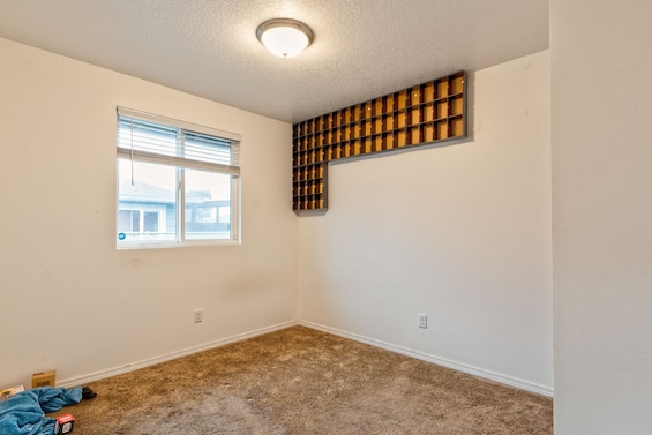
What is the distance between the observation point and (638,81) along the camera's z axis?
4.60ft

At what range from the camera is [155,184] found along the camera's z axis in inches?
120

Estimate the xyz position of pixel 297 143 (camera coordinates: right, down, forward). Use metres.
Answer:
(-0.34, -0.87, 4.13)

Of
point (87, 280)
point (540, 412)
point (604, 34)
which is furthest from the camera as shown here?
point (87, 280)

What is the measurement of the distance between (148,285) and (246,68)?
77.3 inches

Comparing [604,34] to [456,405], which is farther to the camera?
[456,405]

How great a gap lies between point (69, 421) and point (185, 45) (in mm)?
2416

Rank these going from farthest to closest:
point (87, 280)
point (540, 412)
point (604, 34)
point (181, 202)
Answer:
point (181, 202) > point (87, 280) > point (540, 412) > point (604, 34)

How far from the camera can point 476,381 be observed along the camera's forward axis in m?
2.62

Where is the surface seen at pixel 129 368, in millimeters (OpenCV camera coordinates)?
(-1598, 1233, 2759)

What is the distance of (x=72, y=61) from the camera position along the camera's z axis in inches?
99.7

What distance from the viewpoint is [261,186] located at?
151 inches

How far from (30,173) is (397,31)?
262 cm

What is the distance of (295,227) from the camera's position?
13.8ft

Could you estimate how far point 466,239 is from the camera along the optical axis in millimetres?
2828

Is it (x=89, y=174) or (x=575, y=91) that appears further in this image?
(x=89, y=174)

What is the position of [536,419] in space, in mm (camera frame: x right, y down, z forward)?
(1266, 1219, 2079)

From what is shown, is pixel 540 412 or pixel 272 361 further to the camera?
pixel 272 361

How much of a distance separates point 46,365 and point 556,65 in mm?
3526

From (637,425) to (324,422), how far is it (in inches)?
57.7

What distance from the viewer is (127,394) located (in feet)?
7.77

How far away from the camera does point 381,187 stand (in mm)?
3405

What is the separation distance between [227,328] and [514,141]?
9.98ft
